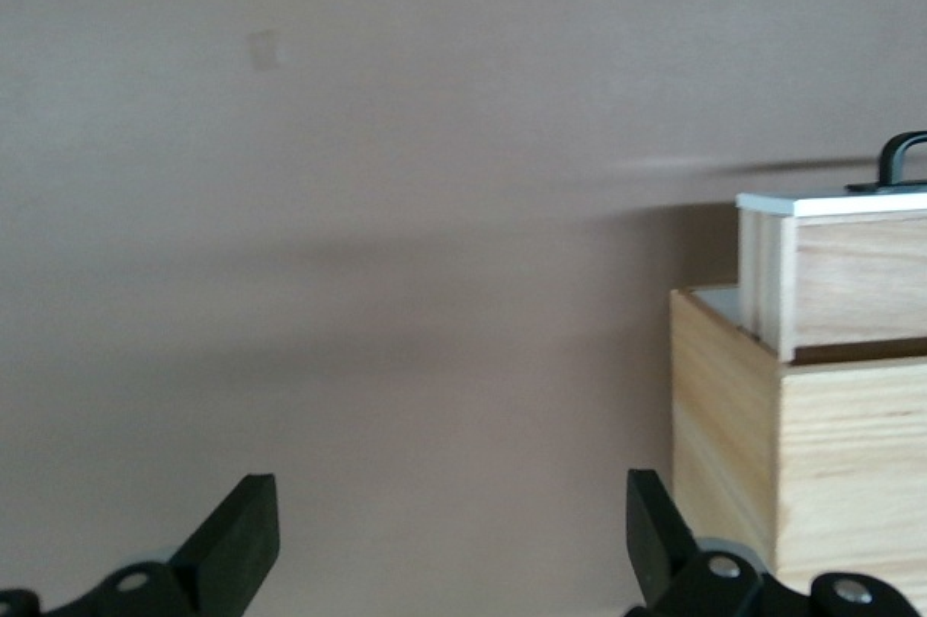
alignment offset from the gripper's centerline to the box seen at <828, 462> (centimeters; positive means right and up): (+20.4, -7.0)
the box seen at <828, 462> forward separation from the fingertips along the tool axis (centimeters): 16.9
